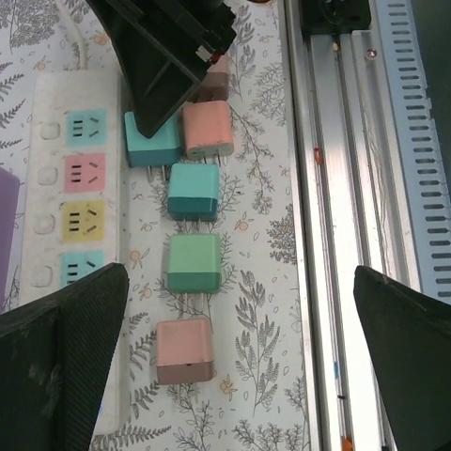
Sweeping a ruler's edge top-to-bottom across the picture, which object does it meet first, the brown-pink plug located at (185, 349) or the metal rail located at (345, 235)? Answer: The metal rail.
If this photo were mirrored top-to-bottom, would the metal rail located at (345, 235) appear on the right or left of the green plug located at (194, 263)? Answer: Right.
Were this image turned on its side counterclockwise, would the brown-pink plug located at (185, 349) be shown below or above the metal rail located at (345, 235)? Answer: Below.
